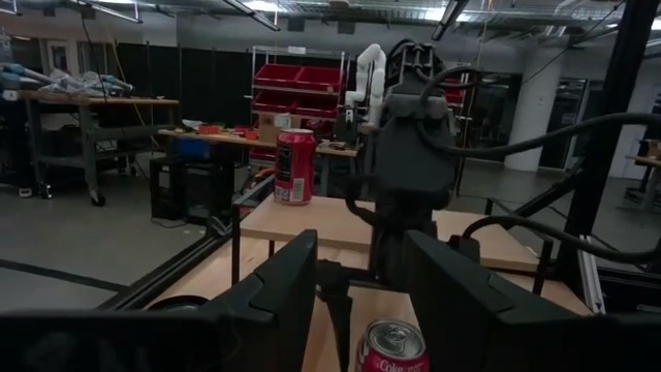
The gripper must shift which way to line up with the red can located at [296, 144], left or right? Left
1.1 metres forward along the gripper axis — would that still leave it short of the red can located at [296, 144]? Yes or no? No
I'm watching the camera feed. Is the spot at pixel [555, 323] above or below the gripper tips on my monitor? Below
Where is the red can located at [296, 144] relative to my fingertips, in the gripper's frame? Left 0.069 metres, down 0.061 metres, forward 0.434 metres
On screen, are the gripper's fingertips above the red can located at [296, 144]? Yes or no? No
